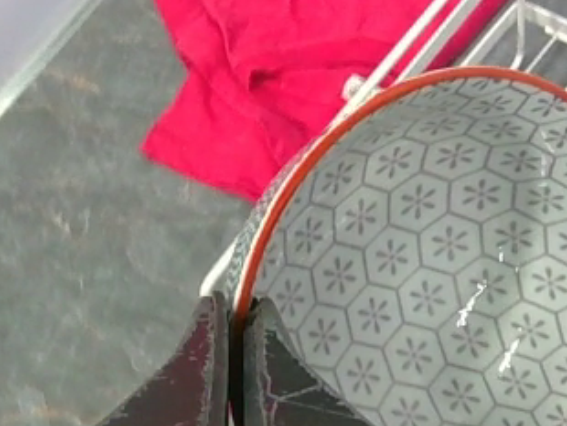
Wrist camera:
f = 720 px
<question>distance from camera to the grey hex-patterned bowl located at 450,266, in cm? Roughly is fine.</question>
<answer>19 cm</answer>
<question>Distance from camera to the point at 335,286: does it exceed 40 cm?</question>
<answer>no</answer>
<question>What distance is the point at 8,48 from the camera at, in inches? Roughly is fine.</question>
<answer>26 in</answer>
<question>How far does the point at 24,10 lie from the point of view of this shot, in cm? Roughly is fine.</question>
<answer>66 cm</answer>
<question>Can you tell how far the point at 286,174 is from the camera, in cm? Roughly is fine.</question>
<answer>14 cm</answer>
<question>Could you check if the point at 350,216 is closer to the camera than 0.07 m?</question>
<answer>no</answer>
